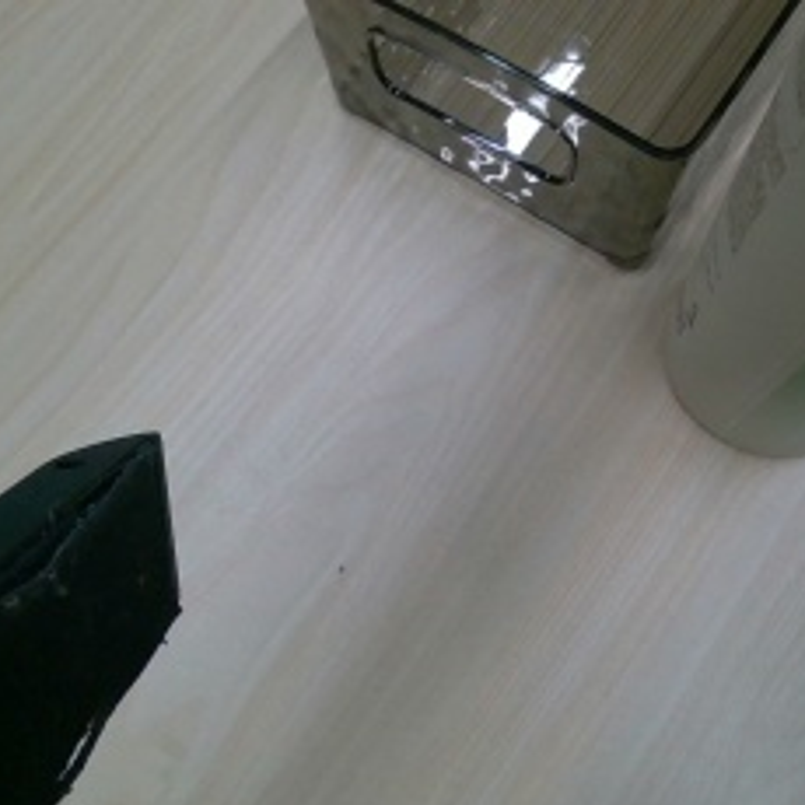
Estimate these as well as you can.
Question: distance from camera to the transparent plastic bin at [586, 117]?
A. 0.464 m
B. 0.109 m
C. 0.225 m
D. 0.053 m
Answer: C. 0.225 m

